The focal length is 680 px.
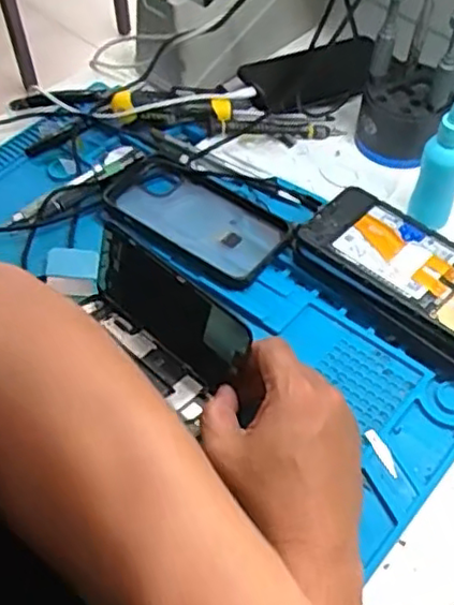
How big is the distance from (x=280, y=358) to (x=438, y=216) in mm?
239

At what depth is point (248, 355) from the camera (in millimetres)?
441

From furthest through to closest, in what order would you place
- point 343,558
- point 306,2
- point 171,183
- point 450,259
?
1. point 306,2
2. point 171,183
3. point 450,259
4. point 343,558

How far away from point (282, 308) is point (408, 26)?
0.264m

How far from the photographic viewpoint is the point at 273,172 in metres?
0.619

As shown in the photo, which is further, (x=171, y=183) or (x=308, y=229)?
(x=171, y=183)

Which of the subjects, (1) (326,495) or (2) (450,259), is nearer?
(1) (326,495)

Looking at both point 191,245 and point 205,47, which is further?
point 205,47

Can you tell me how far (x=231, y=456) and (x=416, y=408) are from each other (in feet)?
0.503

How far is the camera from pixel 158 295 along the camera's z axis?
474 mm

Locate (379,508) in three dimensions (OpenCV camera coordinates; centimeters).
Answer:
(9.7, 13.1, 41.9)

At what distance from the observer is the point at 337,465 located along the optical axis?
1.194 feet

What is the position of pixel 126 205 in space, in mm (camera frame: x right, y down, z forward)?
(-84, -80, 587)

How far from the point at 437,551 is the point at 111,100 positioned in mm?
474

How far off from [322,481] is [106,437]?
0.496 ft

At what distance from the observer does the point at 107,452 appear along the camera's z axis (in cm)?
25.0

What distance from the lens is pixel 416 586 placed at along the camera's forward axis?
0.397 m

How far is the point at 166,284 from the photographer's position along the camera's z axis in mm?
461

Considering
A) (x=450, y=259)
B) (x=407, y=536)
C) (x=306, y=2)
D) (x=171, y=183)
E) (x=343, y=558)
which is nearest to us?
(x=343, y=558)

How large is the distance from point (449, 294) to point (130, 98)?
33.7 centimetres

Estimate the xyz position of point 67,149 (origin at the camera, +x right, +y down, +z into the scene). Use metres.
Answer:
(-0.147, -0.138, 0.651)

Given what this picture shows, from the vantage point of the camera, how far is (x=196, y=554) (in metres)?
0.229

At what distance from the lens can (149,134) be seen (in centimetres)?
64.7
